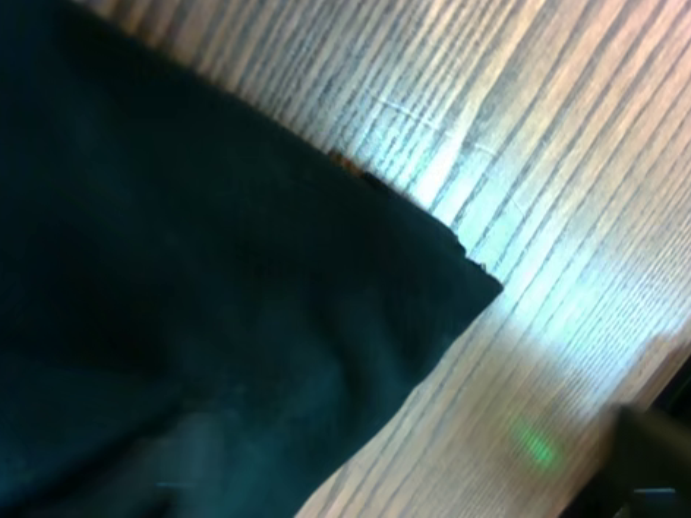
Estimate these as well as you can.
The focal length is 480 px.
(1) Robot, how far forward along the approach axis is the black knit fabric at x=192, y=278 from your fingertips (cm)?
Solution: Approximately 2.1 cm
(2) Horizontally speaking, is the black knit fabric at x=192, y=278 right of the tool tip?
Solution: No
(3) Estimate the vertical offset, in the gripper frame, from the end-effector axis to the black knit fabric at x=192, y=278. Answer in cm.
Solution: Up: 2.2 cm
